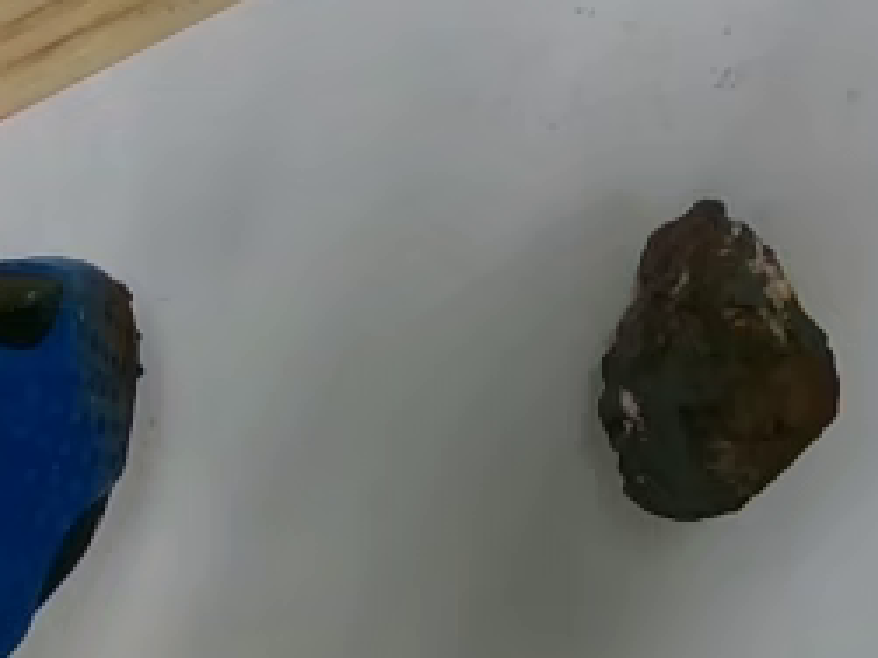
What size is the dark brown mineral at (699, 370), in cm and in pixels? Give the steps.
Physical size: about 2.3 cm
Edges: (637, 268), (768, 483)
Apparent size = sqrt((768 - 637)^2 + (483 - 268)^2) = 252 px
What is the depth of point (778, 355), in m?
0.11
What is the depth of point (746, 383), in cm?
11.3
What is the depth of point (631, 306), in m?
0.13
